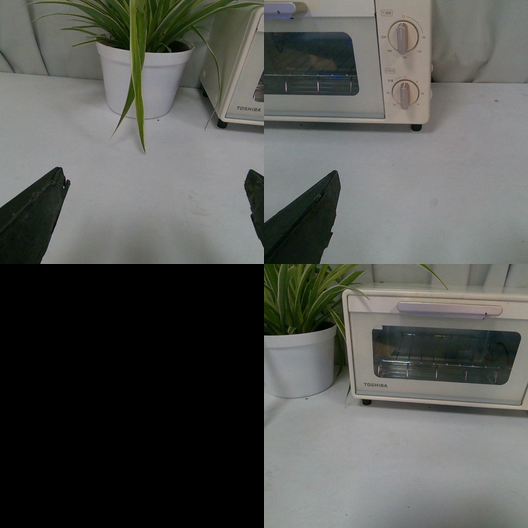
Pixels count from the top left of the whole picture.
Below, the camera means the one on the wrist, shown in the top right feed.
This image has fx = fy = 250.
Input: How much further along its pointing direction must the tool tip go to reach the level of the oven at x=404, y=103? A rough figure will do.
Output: about 21 centimeters
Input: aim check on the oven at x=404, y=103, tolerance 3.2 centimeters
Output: no
